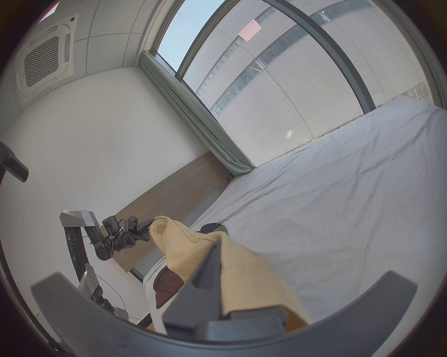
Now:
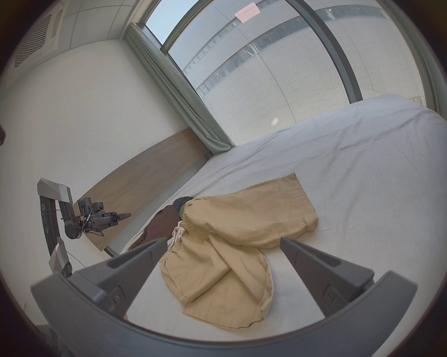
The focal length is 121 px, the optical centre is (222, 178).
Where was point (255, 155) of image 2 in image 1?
[278, 179]
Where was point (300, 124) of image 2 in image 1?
[318, 142]
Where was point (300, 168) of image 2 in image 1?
[325, 196]
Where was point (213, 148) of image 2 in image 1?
[234, 171]
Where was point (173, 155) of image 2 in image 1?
[196, 179]
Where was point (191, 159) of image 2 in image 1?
[213, 181]
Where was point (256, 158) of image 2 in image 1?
[280, 183]
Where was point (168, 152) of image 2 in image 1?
[191, 177]
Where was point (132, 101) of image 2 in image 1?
[153, 128]
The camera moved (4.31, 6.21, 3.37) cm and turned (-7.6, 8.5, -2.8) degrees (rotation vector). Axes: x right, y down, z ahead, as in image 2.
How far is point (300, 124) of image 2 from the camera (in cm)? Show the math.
Match in image 1: (318, 142)
Lens distortion: too large to triangulate
Estimated depth ≈ 75.5 cm
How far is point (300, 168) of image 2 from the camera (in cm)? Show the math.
Match in image 1: (325, 196)
Lens distortion: too large to triangulate
Estimated depth ≈ 36.7 cm
